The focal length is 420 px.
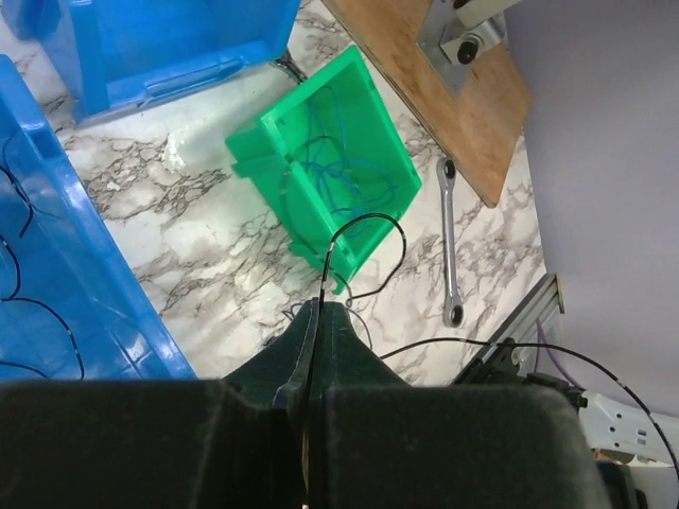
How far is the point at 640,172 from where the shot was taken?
2.112 feet

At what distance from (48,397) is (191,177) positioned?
1.064 feet

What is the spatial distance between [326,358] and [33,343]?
26.3 cm

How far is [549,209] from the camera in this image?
0.769 metres

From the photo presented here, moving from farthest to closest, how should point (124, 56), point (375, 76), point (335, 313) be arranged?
point (375, 76) > point (124, 56) > point (335, 313)

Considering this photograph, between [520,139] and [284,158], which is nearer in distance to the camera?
[284,158]

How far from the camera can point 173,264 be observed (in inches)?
12.81

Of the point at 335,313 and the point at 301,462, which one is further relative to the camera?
the point at 335,313

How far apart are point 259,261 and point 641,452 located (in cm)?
48.7

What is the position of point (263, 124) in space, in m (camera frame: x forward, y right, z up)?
(0.284, -0.054, 0.092)

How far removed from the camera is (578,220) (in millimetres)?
741

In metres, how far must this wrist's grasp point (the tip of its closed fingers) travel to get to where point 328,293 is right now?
0.284

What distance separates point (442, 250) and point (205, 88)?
0.362m

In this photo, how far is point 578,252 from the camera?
76.8 cm

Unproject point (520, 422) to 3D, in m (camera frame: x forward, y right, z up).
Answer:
(0.031, 0.013, -0.012)

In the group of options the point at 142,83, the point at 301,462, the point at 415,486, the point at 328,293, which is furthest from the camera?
the point at 328,293

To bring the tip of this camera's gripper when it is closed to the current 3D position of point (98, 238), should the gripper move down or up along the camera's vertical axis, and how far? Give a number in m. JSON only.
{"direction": "up", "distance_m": 0.029}

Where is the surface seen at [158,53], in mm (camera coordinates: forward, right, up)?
(307, -137, 154)

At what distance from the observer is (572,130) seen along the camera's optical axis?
0.683m

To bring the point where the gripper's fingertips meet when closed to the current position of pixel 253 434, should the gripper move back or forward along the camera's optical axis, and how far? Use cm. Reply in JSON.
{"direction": "back", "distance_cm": 10.3}

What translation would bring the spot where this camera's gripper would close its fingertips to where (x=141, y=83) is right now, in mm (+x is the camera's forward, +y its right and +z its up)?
(103, -117, 127)

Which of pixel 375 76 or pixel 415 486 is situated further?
pixel 375 76

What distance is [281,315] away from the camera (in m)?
0.396

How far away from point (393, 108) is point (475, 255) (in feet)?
0.856

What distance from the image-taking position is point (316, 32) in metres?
0.409

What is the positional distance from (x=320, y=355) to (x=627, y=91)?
28.45 inches

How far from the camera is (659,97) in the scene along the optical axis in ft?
1.925
